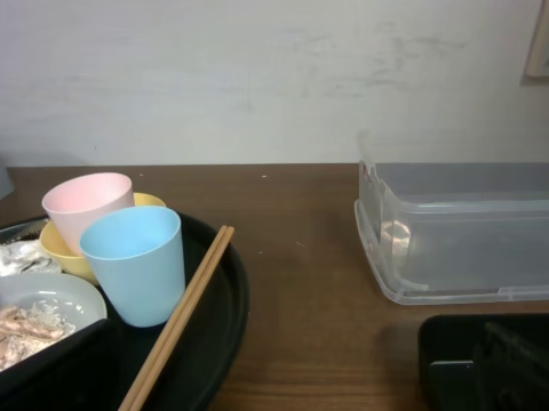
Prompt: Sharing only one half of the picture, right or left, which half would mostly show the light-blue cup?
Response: left

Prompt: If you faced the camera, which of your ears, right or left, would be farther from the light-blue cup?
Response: left

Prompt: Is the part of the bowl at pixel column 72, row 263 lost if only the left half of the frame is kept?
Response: no

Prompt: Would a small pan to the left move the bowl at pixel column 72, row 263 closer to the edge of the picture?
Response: no

